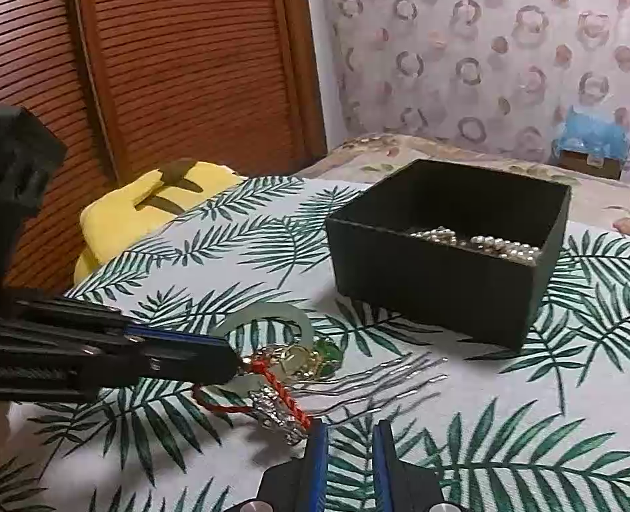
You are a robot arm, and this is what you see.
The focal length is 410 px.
[INFO] point (361, 462) z-depth: 6.4 inches.
[INFO] point (423, 490) depth (from camera): 3.2 inches.
[INFO] point (316, 156) depth: 61.0 inches.
[INFO] point (175, 186) distance to camera: 30.5 inches.
[INFO] depth at point (594, 468): 5.1 inches.
[INFO] more distant of point (346, 452) / point (314, 223): Point (314, 223).
[INFO] 3D dist point (314, 223) to point (594, 468): 11.9 inches.
